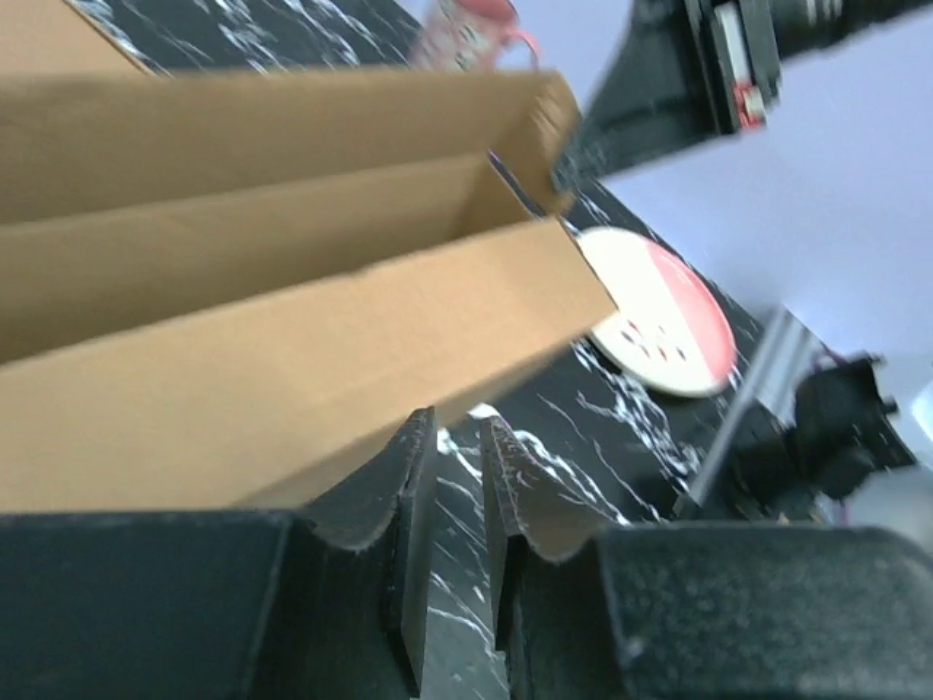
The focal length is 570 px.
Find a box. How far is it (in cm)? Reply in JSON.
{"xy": [257, 266], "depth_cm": 25.6}
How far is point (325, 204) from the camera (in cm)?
25.1
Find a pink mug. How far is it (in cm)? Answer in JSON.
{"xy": [464, 35], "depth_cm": 57.0}
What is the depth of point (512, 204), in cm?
30.4
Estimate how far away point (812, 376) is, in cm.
45.4
